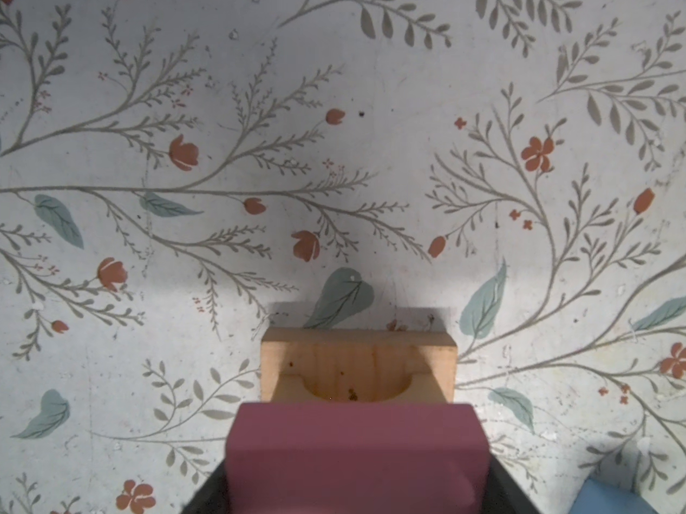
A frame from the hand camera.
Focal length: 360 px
[request] For this image, determine the depth of pixel (535, 12).
(A) 8.2 in (B) 5.3 in (C) 12.7 in (D) 3.4 in
[reply] B
[request] For this image, determine the depth of pixel (31, 133).
(A) 5.6 in (B) 8.3 in (C) 3.8 in
[reply] A
[request] For this image, determine the depth of pixel (659, 226).
(A) 5.7 in (B) 2.9 in
[reply] A
[request] For this image, determine the depth of pixel (411, 421).
(A) 2.2 in (B) 3.4 in (C) 1.4 in (D) 0.9 in
[reply] B
[request] For this image, determine the depth of pixel (367, 129).
(A) 8.6 in (B) 5.5 in
[reply] B
[request] For this image, determine the depth of pixel (535, 25).
(A) 0.9 in (B) 5.3 in (C) 3.0 in (D) 1.7 in
[reply] B
[request] What's the camera's distance to pixel (576, 183)?
(A) 11.2 in (B) 15.9 in (C) 7.9 in (D) 5.6 in
[reply] D
